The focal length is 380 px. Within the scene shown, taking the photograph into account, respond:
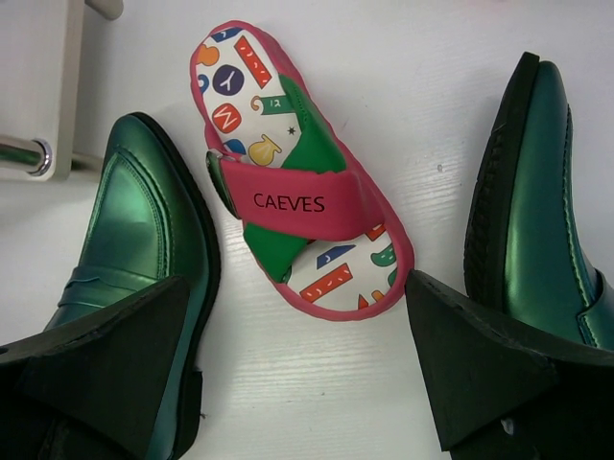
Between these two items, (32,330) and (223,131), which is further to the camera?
(32,330)

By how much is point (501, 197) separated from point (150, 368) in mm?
178

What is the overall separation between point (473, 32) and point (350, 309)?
227 mm

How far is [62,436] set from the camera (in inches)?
2.94

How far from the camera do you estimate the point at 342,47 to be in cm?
30.9

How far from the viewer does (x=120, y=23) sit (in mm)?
363

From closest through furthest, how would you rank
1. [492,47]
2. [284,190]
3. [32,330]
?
[284,190] < [492,47] < [32,330]

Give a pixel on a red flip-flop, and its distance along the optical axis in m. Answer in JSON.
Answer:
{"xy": [296, 182], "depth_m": 0.220}

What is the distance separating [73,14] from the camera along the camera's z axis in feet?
0.995

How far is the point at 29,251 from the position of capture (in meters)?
0.386

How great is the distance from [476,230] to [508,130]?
0.058m

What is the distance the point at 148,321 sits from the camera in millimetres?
113

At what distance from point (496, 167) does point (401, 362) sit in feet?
0.547

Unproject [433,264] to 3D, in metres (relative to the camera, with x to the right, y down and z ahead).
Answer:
(0.095, 0.025, 0.289)

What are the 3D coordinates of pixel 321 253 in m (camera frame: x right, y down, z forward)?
(0.009, 0.015, 0.276)

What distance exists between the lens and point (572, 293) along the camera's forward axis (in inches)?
7.45

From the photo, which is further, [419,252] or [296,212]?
[419,252]

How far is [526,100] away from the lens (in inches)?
8.14
